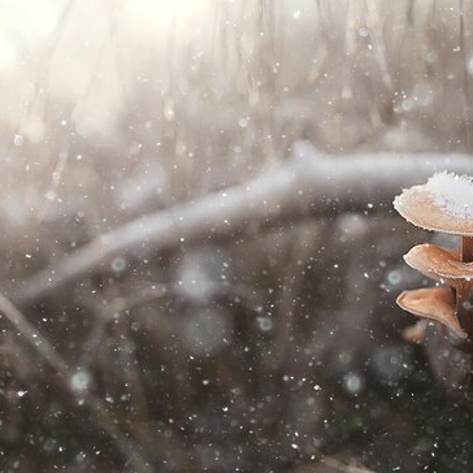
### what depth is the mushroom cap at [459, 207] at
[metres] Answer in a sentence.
That's 0.365 meters.

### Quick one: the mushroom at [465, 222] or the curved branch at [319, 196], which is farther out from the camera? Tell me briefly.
Looks like the curved branch.

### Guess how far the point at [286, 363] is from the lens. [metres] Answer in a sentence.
The point at [286, 363] sits about 0.523 meters away.

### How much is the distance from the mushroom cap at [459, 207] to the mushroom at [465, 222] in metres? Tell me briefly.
About 0.011 meters apart.

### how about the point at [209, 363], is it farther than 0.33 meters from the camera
Yes

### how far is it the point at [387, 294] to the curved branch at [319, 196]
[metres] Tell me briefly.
roughly 0.061 meters

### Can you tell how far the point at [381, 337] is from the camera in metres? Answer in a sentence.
The camera is 0.477 meters from the point at [381, 337].

